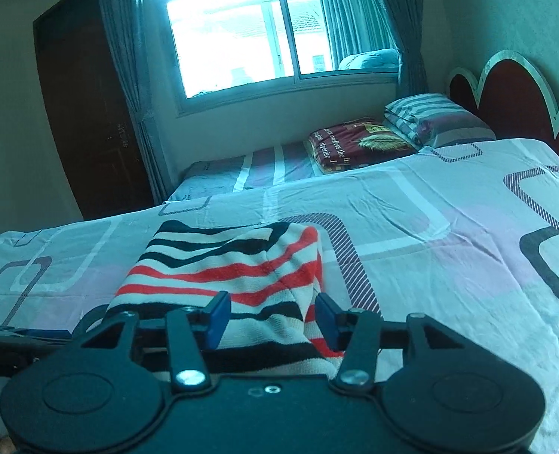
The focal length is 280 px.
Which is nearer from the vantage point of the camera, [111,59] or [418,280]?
[418,280]

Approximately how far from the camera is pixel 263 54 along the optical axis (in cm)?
170.7

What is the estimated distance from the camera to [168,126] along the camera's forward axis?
1.750m

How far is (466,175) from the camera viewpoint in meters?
0.406

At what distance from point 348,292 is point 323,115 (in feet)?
5.693

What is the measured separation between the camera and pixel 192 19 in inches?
58.98

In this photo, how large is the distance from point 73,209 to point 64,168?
38.1 centimetres

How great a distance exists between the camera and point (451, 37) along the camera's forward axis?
138.9cm

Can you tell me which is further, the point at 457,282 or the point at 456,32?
the point at 456,32

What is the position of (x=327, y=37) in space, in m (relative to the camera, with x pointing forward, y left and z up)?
(2.321, -0.487, 1.914)

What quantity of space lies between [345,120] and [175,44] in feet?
4.297

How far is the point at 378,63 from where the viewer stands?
5.973 feet

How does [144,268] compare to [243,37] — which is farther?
[243,37]

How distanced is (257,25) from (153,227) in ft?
5.942

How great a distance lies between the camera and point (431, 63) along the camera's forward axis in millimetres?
1514

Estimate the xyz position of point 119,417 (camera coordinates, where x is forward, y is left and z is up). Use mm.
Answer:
(39, 32, -38)

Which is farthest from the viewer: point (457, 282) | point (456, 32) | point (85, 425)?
point (456, 32)

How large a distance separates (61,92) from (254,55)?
1548 millimetres

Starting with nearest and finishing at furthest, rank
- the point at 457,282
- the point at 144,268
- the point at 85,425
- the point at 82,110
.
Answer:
1. the point at 85,425
2. the point at 457,282
3. the point at 144,268
4. the point at 82,110

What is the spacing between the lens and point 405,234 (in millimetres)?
323

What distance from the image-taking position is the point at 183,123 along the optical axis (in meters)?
1.758

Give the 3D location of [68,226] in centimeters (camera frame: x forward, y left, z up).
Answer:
(56.7, 54.0, 0.6)

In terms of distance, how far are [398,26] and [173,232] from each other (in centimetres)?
193.9
